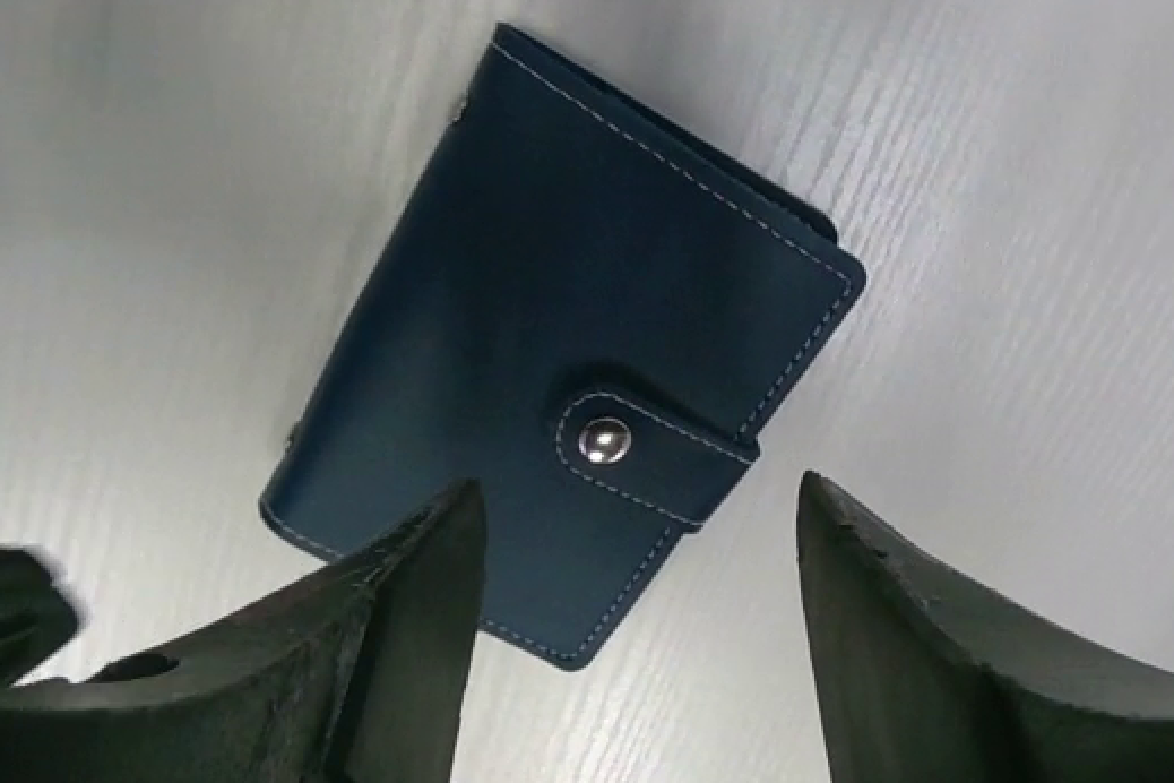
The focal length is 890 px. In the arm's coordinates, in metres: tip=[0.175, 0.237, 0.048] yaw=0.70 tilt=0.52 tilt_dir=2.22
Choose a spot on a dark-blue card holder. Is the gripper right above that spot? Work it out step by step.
Dark-blue card holder: pixel (591, 308)
Going straight down, the gripper lands at: (640, 445)
Gap right in the image ≈ -0.009 m
Gap up in the image ≈ 0.026 m
Image right, in the arm's axes = (cos(yaw), sin(yaw)) = (cos(0.70), sin(0.70)) = (0.765, 0.644)
Image up, in the arm's axes = (-sin(yaw), cos(yaw)) = (-0.644, 0.765)
Move = gap right × image right + gap up × image up = -0.009 × (0.765, 0.644) + 0.026 × (-0.644, 0.765) = (-0.024, 0.014) m
New position = tip + move = (0.175, 0.237) + (-0.024, 0.014) = (0.151, 0.251) m
Distance to move = √((-0.024)² + 0.014²) = 0.028 m
Lined up (within 0.02 m)? 0.028 ≥ 0.02, so no
